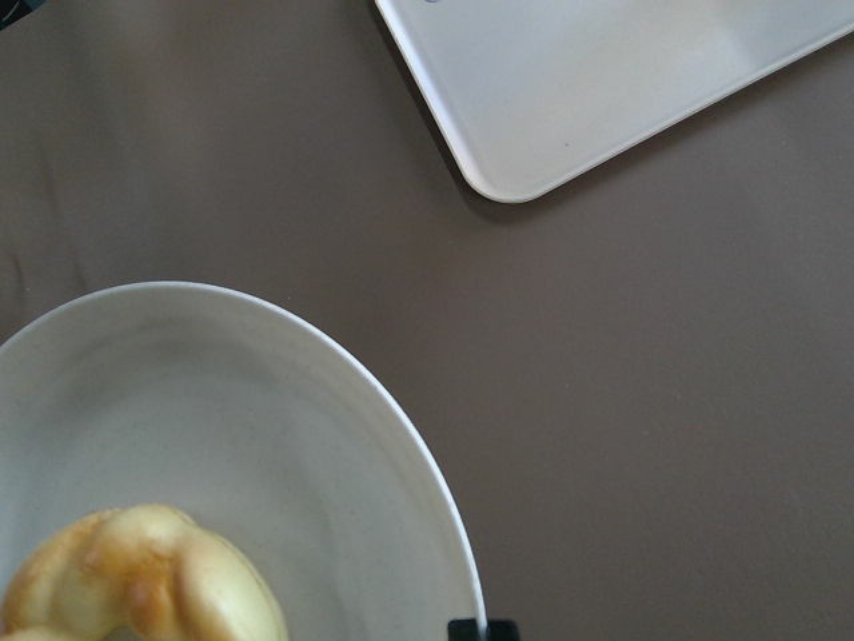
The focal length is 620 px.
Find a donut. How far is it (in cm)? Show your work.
Pixel: (140, 568)
Edge pixels: (18, 572), (256, 572)
Size in pixels = 256 − 18 = 238 px
True size ≈ 7.0 cm
Depth = focal length × true size ÷ size in pixels = 620 × 7.0 ÷ 238 = 18.2 cm
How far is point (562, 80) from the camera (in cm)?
37.9
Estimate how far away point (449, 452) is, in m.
0.363
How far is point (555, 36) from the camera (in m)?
0.384
